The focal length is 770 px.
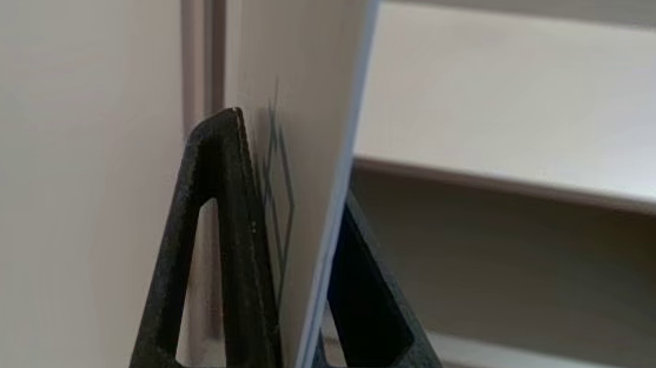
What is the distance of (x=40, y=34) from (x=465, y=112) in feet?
2.306

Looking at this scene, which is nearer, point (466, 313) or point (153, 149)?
point (153, 149)

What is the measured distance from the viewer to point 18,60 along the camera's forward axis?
457 mm

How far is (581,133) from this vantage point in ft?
3.508

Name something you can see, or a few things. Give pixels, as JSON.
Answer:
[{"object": "sign", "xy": [328, 86]}]

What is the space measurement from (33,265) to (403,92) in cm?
68.5

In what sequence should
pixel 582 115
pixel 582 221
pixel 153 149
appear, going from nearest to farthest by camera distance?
1. pixel 153 149
2. pixel 582 115
3. pixel 582 221

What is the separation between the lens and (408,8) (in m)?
1.294

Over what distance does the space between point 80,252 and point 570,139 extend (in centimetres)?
68.6

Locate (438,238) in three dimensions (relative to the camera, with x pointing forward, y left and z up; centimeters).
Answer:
(135.3, -17.8, -9.0)

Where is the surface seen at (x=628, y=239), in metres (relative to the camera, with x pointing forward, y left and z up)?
(1.419, -0.497, -0.093)

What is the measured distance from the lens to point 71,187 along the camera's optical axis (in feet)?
1.866

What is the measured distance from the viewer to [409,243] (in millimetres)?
1327

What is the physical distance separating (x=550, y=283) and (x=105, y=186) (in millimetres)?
867

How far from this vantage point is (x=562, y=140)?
1056 millimetres

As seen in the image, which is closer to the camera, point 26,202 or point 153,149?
point 26,202

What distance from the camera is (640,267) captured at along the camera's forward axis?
137.2cm

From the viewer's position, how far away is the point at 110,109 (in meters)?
0.637
